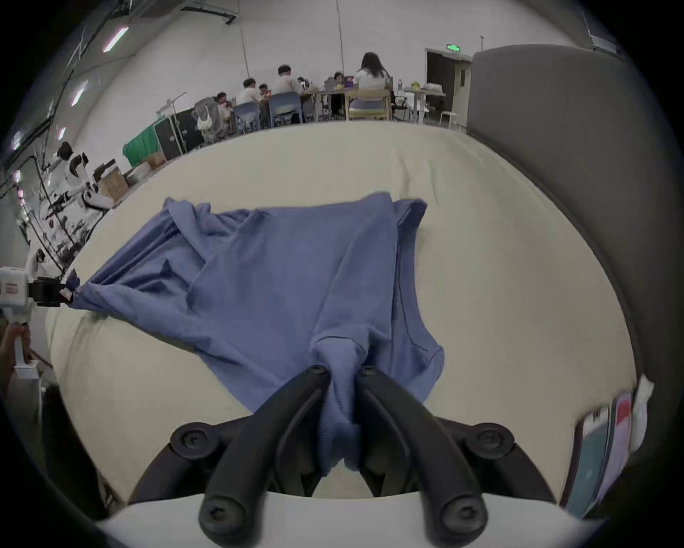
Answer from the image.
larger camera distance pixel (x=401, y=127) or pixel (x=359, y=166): pixel (x=401, y=127)
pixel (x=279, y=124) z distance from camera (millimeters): 2455
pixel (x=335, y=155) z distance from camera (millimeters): 457
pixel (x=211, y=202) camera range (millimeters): 355
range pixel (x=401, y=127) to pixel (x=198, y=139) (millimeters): 5765
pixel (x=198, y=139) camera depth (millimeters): 3667
